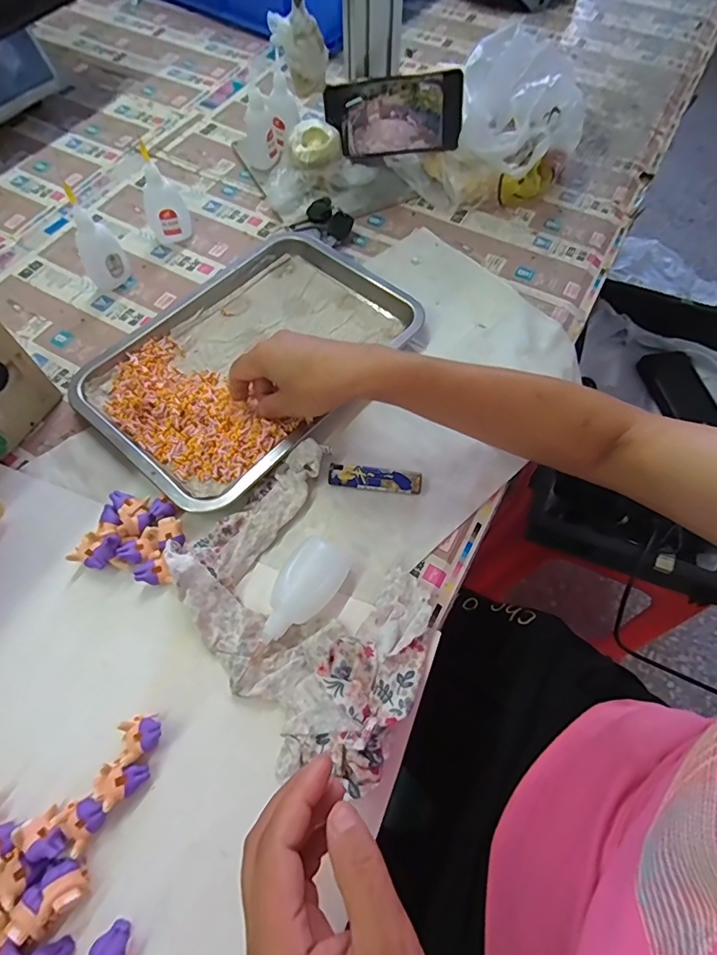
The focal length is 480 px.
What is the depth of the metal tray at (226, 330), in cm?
48.1
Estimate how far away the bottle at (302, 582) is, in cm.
36.9
